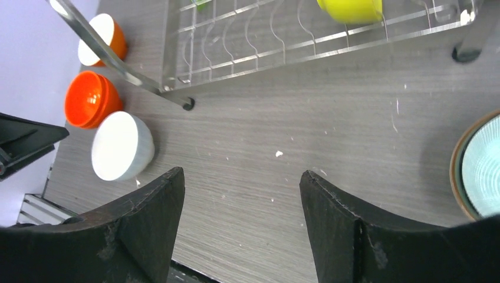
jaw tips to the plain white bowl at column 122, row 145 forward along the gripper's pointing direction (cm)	18.4
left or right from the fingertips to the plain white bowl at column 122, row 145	left
